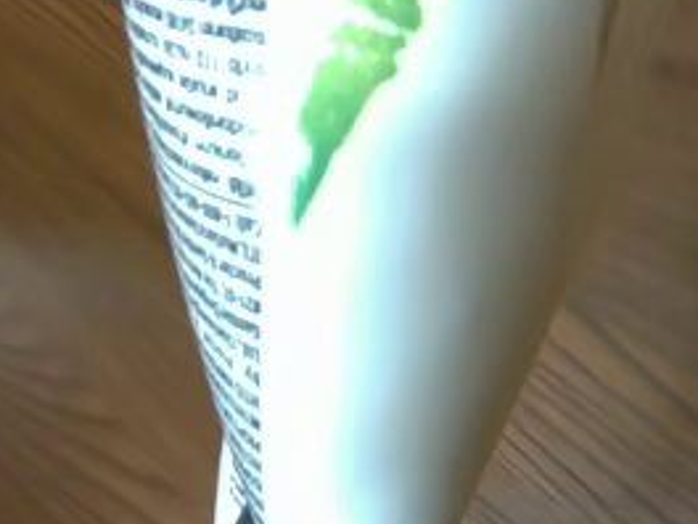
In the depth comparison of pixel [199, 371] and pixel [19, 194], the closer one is pixel [199, 371].
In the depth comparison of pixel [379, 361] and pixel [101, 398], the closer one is pixel [379, 361].
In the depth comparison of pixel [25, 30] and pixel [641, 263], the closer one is pixel [641, 263].
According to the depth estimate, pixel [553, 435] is 0.28 m from the camera.
